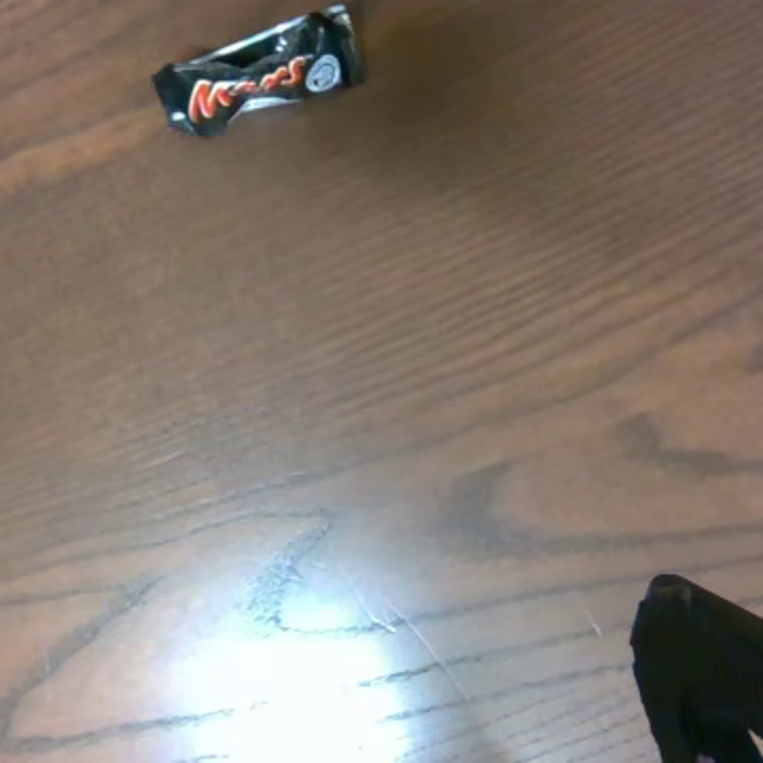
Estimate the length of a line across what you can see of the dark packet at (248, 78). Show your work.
True span: about 8.1 cm
Edge pixels: (166, 108), (356, 41)
Apparent span = sqrt((356 - 166)^2 + (108 - 41)^2) = 201 px
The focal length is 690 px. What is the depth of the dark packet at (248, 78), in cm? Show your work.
Distance from the camera = focal length * true span / apparent span = 690 * 8.1 / 201 = 27.8 cm
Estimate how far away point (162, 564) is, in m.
0.301
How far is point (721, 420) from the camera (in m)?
0.269
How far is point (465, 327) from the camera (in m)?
0.282
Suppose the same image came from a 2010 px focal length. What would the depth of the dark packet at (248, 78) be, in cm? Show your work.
Distance from the camera = focal length * true span / apparent span = 2010 * 8.1 / 201 = 81.0 cm
